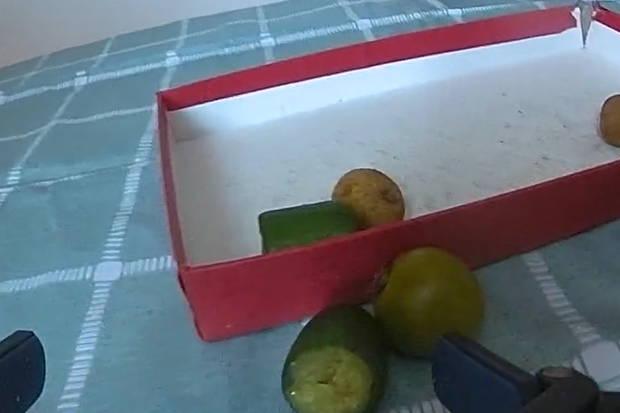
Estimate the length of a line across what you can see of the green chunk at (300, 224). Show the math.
Actual span ≈ 3.3 cm
Edge pixels: (261, 233), (352, 213)
Span in pixels = √((352 - 261)² + (233 - 213)²) = 93 px
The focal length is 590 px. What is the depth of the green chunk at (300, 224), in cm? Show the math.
Depth = focal length · actual span / span in pixels = 590 · 3.3 / 93 = 20.9 cm
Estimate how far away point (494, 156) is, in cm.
27.7
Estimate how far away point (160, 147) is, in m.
0.283
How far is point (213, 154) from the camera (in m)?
0.335
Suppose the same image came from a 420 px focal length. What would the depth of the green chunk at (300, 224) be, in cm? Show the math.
Depth = focal length · actual span / span in pixels = 420 · 3.3 / 93 = 14.9 cm
